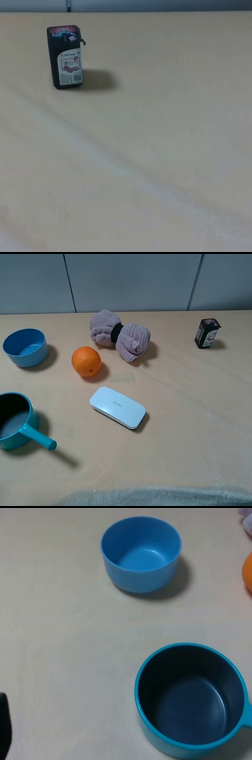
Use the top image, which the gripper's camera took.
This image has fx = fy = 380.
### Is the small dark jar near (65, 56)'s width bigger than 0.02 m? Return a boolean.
true

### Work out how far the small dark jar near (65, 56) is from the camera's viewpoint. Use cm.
The small dark jar near (65, 56) sits about 50.5 cm away.

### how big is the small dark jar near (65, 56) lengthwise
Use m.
around 0.085 m

